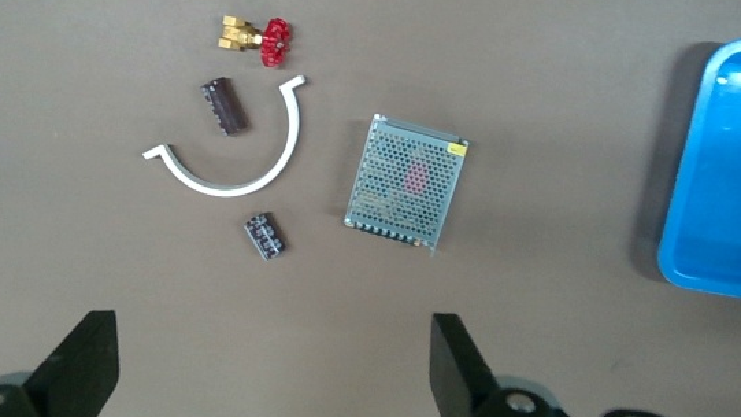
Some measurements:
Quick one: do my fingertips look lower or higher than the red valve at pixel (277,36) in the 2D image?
lower

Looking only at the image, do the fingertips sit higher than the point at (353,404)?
yes

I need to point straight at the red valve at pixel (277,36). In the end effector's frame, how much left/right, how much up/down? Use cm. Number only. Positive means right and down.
(-2.1, -13.6)

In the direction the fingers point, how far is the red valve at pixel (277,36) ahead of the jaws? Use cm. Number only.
39.7

